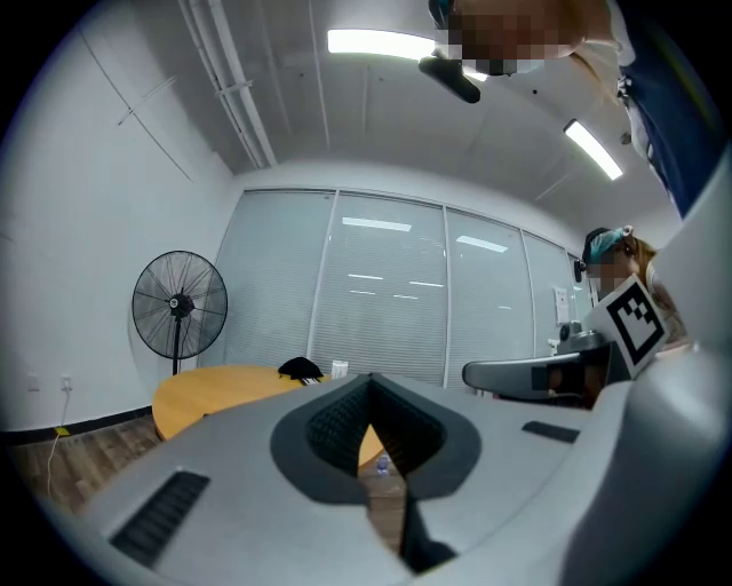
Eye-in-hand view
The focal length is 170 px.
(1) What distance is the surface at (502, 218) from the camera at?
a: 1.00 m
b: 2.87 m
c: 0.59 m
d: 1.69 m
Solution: d
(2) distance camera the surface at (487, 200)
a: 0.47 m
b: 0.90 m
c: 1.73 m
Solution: c
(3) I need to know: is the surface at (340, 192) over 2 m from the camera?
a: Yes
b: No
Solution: b
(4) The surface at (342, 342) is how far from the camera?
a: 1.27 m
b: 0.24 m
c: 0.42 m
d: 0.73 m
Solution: a
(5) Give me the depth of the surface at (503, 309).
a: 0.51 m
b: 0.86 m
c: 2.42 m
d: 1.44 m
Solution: d
